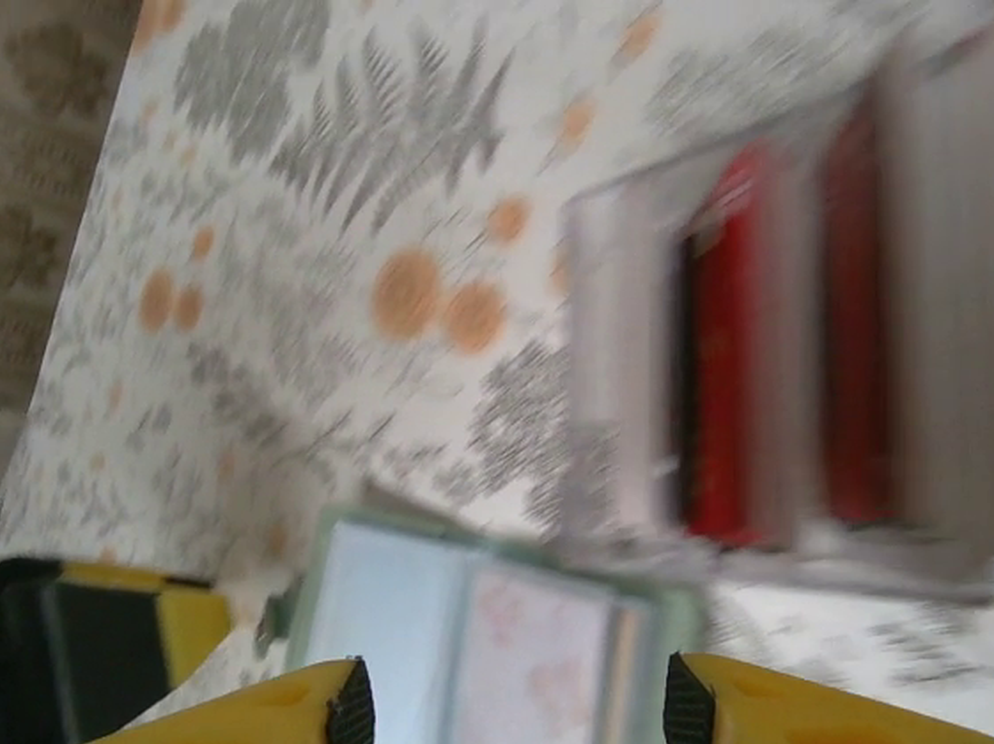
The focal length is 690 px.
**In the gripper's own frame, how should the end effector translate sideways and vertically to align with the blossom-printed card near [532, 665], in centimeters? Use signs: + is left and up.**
(-0.7, -10.3)

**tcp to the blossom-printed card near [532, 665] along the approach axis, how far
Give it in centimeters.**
11.0

